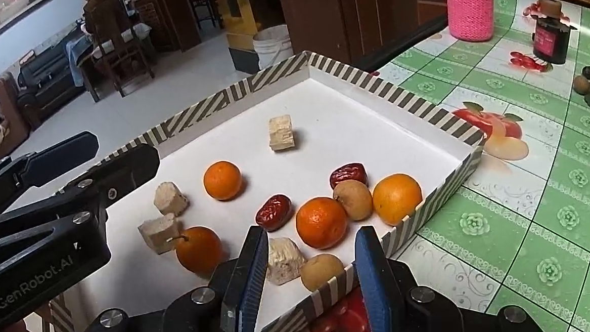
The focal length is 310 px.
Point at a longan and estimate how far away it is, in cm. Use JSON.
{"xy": [322, 270], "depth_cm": 17.0}
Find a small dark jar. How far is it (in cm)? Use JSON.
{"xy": [551, 39], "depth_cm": 31.8}
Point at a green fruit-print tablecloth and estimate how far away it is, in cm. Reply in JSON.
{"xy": [557, 252], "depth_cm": 15.7}
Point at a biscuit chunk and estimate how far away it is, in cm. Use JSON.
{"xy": [284, 259], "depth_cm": 17.9}
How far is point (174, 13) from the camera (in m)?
3.133
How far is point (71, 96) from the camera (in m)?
3.273
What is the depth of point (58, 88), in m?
3.125
